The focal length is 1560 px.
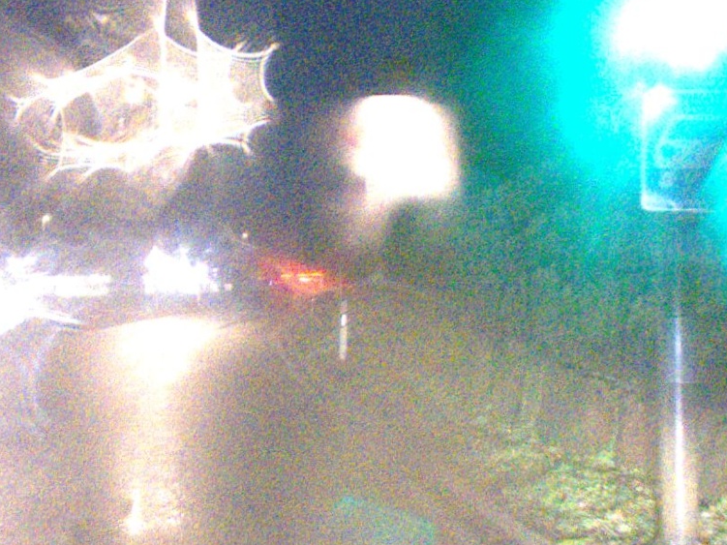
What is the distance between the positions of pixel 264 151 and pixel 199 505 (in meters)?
12.6

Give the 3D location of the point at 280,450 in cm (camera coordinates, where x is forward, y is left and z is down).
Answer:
(1463, 78, 159)

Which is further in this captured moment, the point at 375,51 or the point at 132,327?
the point at 132,327

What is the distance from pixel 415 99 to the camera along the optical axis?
75.0ft

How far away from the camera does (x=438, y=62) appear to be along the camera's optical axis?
74.9 ft

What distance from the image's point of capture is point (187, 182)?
6857cm

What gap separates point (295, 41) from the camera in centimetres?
2272

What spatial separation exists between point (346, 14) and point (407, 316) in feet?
14.1

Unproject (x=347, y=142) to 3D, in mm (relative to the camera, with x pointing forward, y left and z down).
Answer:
(22894, 244, -1809)

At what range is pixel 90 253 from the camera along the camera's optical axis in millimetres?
67952

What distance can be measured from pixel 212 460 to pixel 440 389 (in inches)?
226

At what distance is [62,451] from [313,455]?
2274 millimetres

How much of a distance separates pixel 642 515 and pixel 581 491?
1758 millimetres

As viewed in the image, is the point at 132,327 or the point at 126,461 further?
the point at 132,327

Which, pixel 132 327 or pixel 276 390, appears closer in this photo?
pixel 276 390

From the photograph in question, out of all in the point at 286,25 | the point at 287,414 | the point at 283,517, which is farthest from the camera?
the point at 286,25

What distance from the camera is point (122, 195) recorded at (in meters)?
68.2

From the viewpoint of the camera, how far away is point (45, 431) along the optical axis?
15507mm

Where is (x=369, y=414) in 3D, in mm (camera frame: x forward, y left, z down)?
(18494, -58, 1602)

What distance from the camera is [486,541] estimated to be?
29.9 feet

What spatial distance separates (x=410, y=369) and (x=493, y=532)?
1315 centimetres

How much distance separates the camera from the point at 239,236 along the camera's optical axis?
6873 cm

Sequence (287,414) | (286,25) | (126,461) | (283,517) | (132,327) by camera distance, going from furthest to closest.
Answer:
(132,327) → (286,25) → (287,414) → (126,461) → (283,517)
